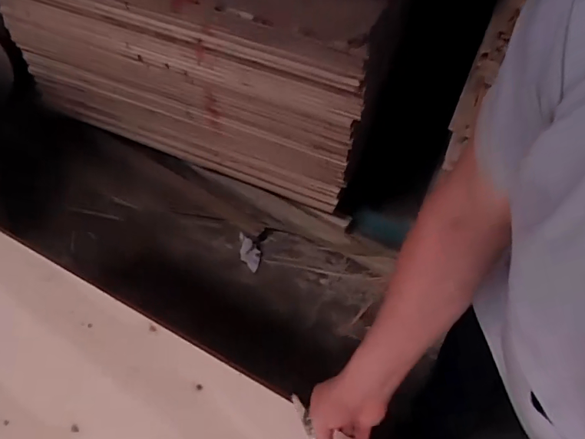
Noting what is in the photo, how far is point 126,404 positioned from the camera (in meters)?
0.699

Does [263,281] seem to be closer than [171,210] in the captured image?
Yes

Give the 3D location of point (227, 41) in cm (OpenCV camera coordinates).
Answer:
(-17.1, -47.0, 118.5)

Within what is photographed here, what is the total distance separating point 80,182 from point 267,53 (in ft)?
3.509

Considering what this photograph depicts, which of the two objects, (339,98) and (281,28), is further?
(339,98)

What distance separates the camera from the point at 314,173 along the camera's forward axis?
1488mm

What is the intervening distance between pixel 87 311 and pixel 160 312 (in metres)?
0.735

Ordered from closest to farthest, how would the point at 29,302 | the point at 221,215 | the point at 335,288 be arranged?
the point at 29,302 → the point at 335,288 → the point at 221,215

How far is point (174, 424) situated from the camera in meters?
0.680

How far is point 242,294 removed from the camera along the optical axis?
157.7 cm

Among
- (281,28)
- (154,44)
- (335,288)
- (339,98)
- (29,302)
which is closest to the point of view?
(29,302)

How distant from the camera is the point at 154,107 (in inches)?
64.12

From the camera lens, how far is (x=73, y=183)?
181.7cm

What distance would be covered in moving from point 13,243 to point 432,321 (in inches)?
31.04

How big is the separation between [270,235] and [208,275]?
0.273 metres

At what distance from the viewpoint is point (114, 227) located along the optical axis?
174.9 centimetres

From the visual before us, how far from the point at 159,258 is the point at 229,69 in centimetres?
75.7

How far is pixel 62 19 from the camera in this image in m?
1.433

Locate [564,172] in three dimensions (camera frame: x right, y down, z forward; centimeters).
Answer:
(15.9, -2.8, 26.3)

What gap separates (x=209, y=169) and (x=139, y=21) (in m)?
0.587

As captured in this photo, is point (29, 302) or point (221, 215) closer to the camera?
point (29, 302)

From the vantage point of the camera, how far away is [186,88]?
1467 mm

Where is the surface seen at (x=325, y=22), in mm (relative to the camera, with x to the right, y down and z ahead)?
(77, -457, 1044)
